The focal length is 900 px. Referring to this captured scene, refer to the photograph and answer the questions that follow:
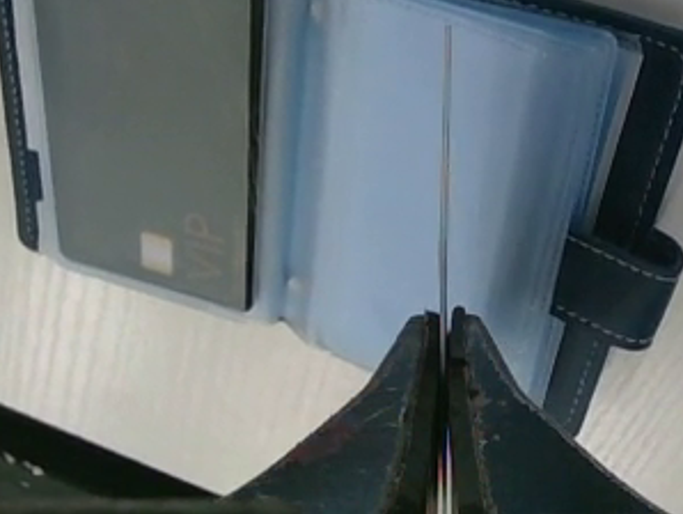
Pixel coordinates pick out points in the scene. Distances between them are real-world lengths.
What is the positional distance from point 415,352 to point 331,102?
0.082m

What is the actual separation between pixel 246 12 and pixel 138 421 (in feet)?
0.488

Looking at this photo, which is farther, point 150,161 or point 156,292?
point 156,292

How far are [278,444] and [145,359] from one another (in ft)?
0.150

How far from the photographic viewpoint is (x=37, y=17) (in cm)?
20.6

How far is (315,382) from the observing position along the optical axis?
0.835ft

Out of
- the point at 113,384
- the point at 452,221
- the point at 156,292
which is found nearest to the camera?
the point at 452,221

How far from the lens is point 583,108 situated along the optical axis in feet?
0.553

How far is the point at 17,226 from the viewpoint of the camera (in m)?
0.254

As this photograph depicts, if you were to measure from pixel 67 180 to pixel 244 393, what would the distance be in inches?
3.10

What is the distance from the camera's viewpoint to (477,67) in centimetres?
17.3

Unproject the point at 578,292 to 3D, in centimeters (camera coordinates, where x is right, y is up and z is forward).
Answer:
(5.0, -0.8, 18.6)

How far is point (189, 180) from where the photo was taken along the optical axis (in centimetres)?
21.5

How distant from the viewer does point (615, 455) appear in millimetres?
234

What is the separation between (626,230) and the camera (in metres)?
0.187

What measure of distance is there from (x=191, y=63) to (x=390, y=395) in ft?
0.375

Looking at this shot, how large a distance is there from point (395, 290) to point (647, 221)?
60mm

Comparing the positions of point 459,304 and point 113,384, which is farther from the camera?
point 113,384

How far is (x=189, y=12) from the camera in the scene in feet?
0.626

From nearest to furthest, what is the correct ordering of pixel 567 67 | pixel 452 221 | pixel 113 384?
pixel 567 67 < pixel 452 221 < pixel 113 384

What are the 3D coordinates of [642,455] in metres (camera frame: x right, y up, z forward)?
(0.079, -0.053, 0.231)

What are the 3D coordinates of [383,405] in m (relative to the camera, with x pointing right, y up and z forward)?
(0.005, -0.017, 0.104)

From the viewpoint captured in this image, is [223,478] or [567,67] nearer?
[567,67]
